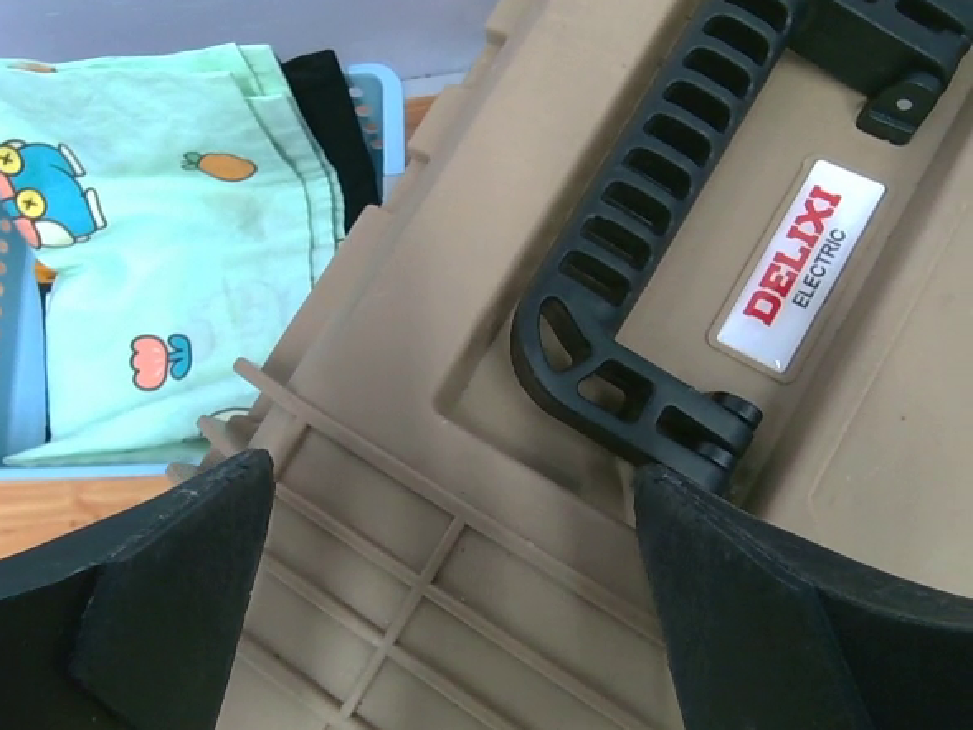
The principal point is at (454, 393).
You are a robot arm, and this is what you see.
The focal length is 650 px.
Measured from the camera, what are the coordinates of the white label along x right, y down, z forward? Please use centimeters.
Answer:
(9.5, -3.3, 17.7)
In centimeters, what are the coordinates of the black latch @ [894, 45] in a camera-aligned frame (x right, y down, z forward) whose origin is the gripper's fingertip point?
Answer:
(11.8, -11.2, 2.1)
